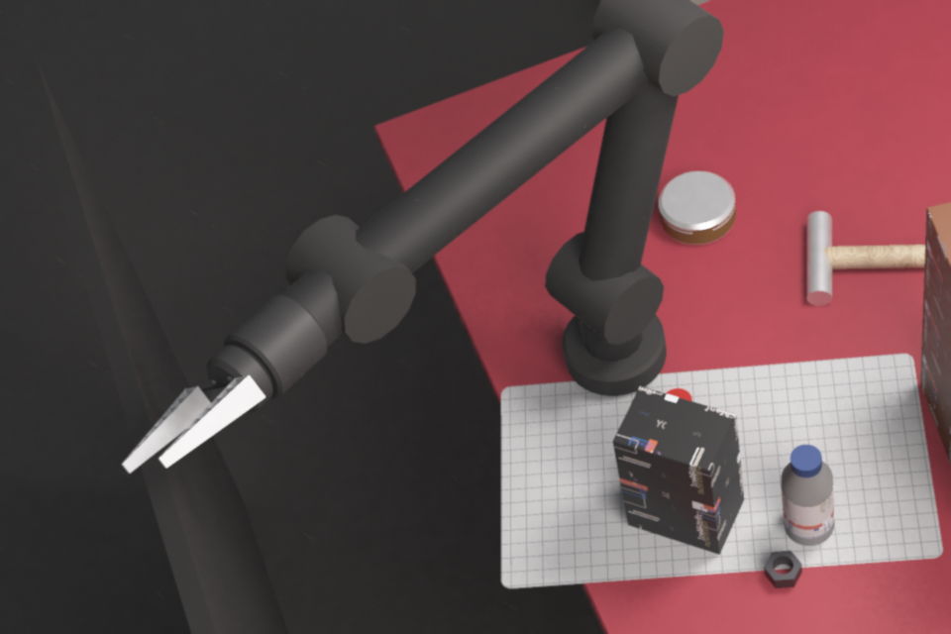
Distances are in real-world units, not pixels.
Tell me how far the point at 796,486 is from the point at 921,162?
51.7cm

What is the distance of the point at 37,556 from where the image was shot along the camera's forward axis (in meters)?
2.911

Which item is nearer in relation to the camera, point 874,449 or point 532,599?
point 874,449

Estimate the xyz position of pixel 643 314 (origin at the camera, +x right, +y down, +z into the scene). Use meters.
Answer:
(0.173, -0.003, 2.056)

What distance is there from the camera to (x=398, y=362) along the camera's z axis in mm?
3020

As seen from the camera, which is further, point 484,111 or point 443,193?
point 484,111

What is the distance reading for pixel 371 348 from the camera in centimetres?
304.4

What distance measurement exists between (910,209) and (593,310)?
0.428 meters

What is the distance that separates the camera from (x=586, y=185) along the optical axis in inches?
91.04

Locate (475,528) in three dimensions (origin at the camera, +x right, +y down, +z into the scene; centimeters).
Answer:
(-0.1, 29.8, 282.3)

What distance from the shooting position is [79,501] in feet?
9.702

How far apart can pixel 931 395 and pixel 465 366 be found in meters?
1.076

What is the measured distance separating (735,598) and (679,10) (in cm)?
57.7

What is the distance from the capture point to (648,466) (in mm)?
1916

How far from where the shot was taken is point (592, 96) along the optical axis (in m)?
1.838

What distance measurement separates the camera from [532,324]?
2.205 m

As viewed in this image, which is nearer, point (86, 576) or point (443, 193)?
point (443, 193)
